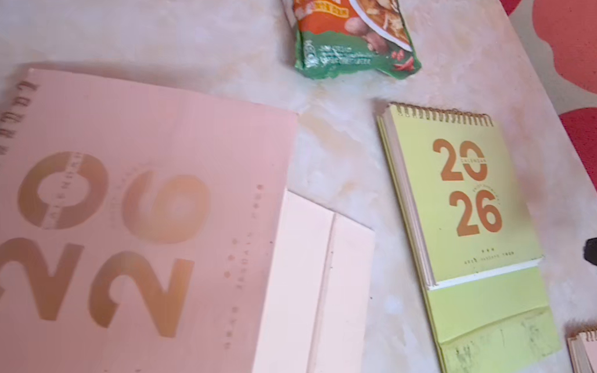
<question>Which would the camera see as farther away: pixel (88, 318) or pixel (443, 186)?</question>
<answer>Pixel (443, 186), it's more distant.</answer>
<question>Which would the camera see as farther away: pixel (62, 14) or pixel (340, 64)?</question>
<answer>Pixel (340, 64), it's more distant.</answer>
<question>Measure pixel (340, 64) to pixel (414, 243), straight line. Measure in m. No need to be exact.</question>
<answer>Approximately 0.14 metres.</answer>
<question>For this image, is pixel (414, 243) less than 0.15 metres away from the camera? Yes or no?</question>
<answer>no</answer>
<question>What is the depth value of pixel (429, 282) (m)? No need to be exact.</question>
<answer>0.28 metres, roughly.</answer>
